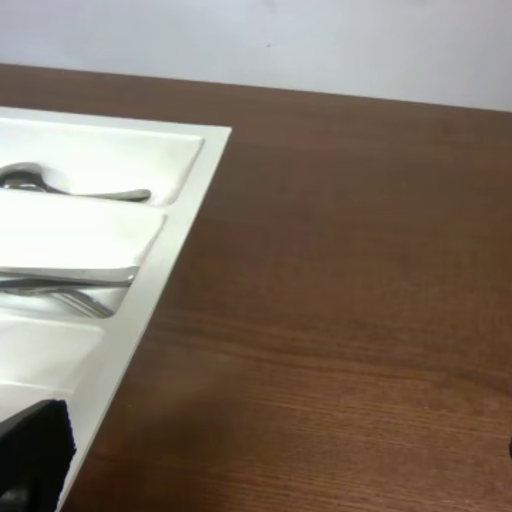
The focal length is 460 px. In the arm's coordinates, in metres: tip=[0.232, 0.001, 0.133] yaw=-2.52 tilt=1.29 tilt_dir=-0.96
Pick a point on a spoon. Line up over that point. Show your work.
Spoon: pixel (17, 177)
Where the gripper would land: below the picture
Gap right in the picture: about -0.226 m
Gap up in the picture: about 0.287 m
Picture right, in the arm's axes = (cos(yaw), sin(yaw)) = (cos(-2.52), sin(-2.52)) = (-0.813, -0.582)
Picture up, in the arm's axes = (-sin(yaw), cos(yaw)) = (0.582, -0.813)
Move = gap right * picture right + gap up * picture up = -0.226 * (-0.813, -0.582) + 0.287 * (0.582, -0.813) = (0.351, -0.102) m
New position = tip + move = (0.232, 0.001) + (0.351, -0.102) = (0.583, -0.101) m
Length of the move = sqrt(0.351^2 + (-0.102)^2) = 0.366 m
Lined up before the move (within 0.02 m)? 0.366 >= 0.02, so no
